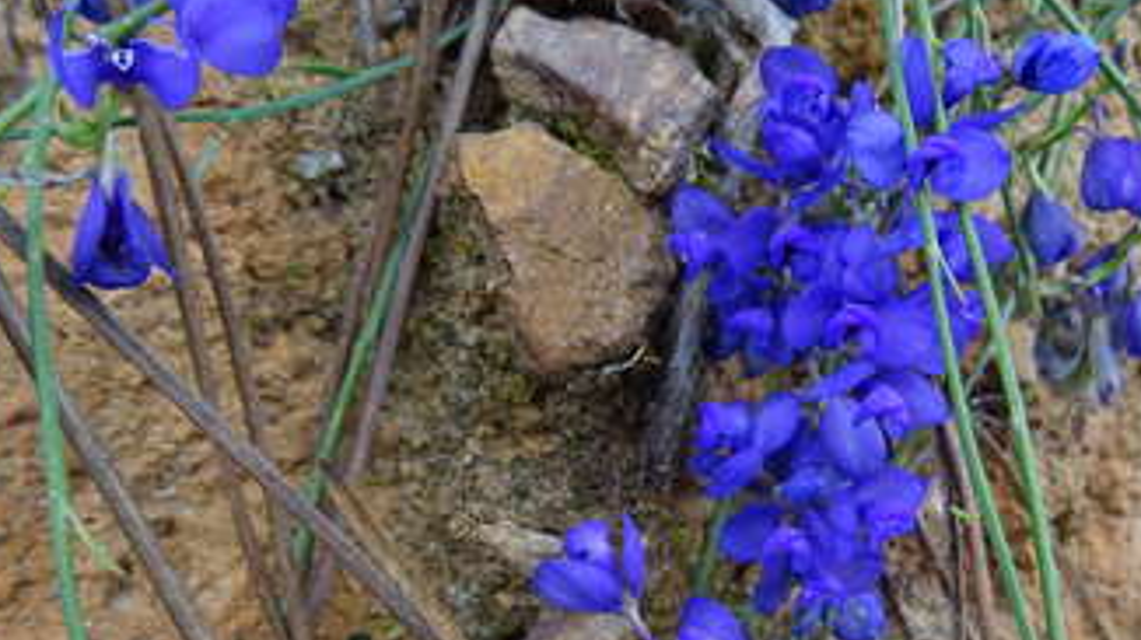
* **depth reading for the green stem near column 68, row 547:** 16 centimetres
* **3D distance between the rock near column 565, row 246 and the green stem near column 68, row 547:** 5 centimetres
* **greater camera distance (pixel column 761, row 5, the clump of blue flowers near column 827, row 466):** Pixel column 761, row 5
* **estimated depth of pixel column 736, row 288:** 17 centimetres
